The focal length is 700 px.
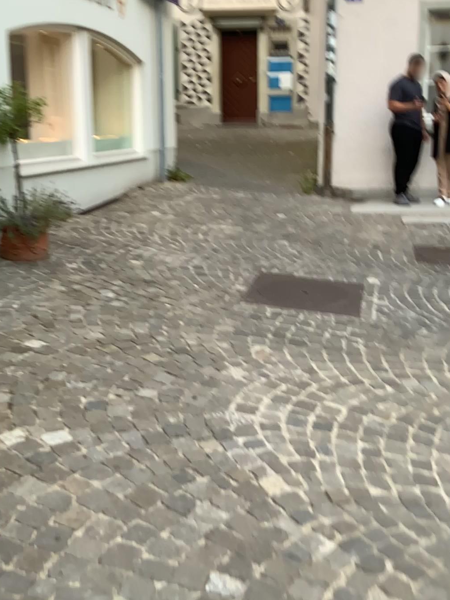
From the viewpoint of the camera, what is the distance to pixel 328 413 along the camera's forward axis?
3.29 meters

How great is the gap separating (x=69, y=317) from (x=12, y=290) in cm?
68

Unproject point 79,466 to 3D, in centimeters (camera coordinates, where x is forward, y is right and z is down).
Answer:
(264, -54, 61)

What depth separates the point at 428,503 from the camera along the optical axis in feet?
8.78

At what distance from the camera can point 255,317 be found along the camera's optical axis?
458 centimetres

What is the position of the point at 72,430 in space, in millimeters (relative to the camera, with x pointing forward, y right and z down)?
(2896, -617, 526)

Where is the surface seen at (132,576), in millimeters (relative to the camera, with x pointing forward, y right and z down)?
(2120, -271, 808)

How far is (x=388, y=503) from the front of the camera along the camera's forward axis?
264 cm

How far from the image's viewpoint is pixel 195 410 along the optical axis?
10.5ft

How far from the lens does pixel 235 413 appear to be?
3201 millimetres

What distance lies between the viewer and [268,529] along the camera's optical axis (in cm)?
240

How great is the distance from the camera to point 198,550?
2.26 metres

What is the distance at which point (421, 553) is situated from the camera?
2.38 m
